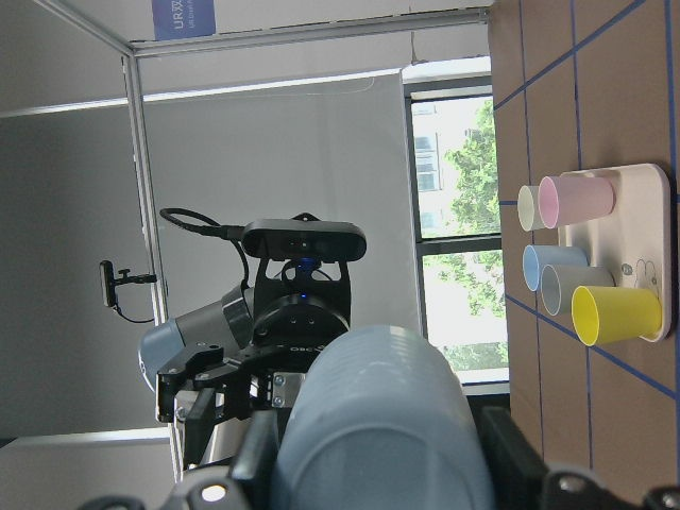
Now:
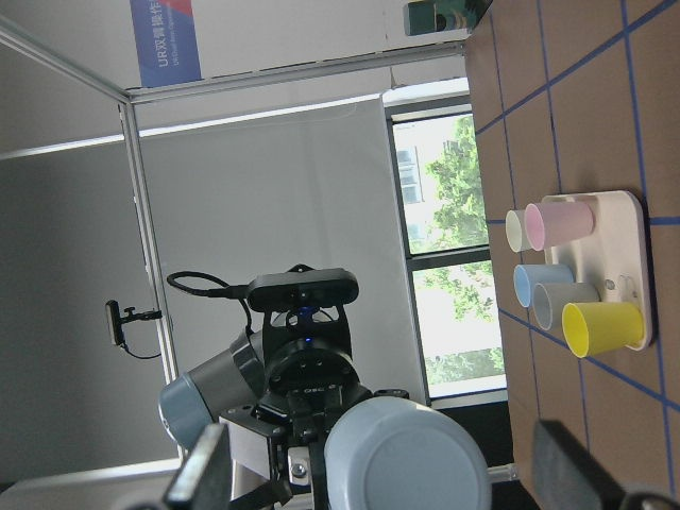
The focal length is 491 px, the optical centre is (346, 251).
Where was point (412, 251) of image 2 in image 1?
[424, 235]
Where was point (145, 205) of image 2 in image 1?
[144, 164]
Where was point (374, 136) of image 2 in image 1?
[391, 114]
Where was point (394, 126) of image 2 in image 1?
[413, 105]
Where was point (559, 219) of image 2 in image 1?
[576, 196]
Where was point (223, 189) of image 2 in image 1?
[232, 159]
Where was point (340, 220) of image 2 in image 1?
[350, 197]
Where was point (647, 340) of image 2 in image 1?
[664, 332]
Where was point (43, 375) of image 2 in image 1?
[43, 336]
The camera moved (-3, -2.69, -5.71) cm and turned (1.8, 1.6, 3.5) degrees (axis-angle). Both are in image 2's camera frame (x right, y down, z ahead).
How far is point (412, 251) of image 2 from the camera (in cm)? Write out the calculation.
Same point in image 1: (424, 235)
Lens distortion: small
Without the rotation = (424, 235) rotated by (-1.8, -1.6, -3.5) degrees = (409, 246)
Parallax in y = 246 - 251 = -5 px, too small to triangulate
Estimated depth: about 249.4 cm
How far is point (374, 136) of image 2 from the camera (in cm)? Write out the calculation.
Same point in image 1: (391, 114)
Lens distortion: small
Without the rotation = (391, 114) rotated by (-1.8, -1.6, -3.5) degrees = (369, 129)
Parallax in y = 129 - 136 = -7 px, too small to triangulate
Estimated depth: about 222.3 cm
